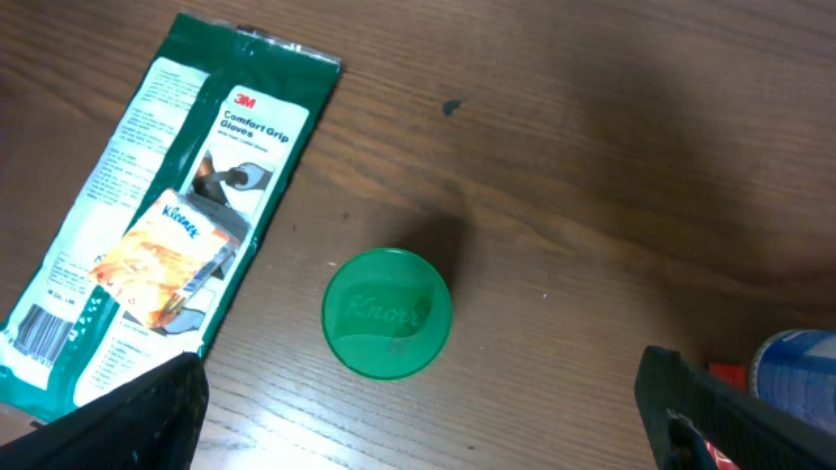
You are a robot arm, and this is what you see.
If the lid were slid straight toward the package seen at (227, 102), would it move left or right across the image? left
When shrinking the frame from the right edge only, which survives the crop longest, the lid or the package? the package
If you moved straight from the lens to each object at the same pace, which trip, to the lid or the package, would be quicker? the lid
